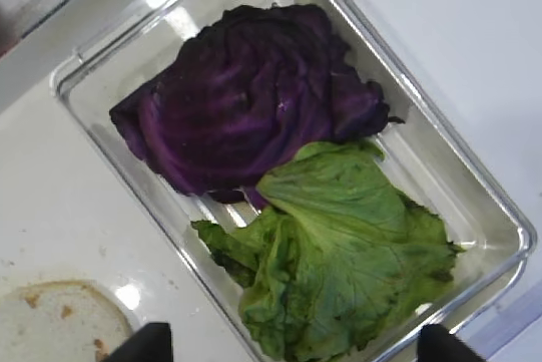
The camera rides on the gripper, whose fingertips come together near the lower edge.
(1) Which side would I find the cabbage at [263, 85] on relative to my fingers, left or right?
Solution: Left
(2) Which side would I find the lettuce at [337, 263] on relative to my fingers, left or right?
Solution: Right
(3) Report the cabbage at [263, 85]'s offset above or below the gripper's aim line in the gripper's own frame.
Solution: 51 millimetres up
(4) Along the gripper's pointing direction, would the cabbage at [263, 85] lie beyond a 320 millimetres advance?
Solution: No
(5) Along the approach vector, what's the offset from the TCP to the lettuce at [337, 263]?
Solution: Approx. 112 millimetres
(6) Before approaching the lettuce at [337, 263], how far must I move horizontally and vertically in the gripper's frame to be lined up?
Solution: 20 millimetres right, 28 millimetres down
